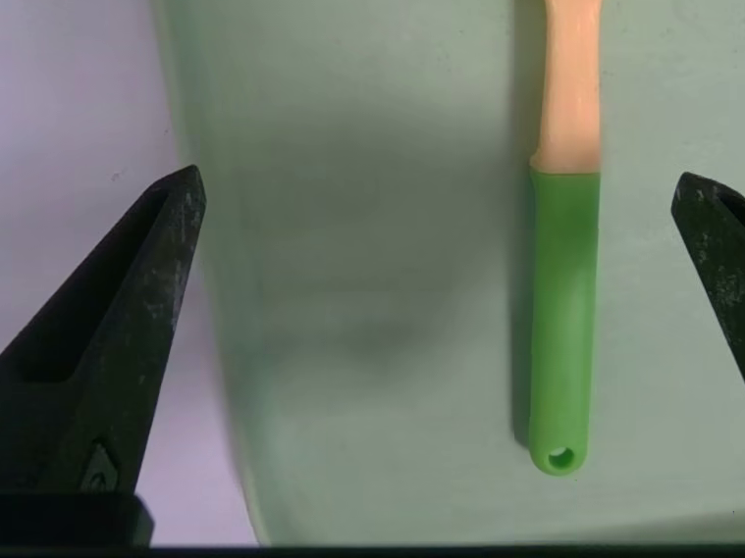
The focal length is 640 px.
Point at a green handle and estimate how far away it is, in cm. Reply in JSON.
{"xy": [565, 275], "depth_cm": 14.2}
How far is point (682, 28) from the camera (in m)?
0.147
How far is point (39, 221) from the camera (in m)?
0.153
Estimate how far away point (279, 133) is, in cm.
14.8
